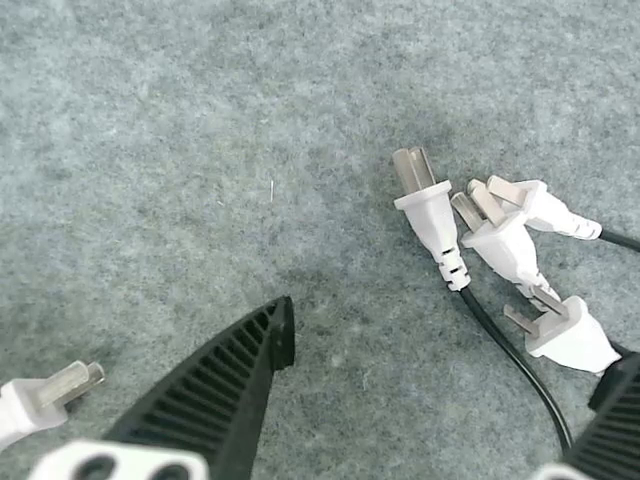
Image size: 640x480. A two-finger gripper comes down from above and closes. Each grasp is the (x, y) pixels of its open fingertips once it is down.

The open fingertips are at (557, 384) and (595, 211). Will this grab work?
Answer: Yes

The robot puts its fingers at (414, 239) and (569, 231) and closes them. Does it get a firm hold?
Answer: No

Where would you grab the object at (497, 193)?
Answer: [[482, 314], [519, 171]]

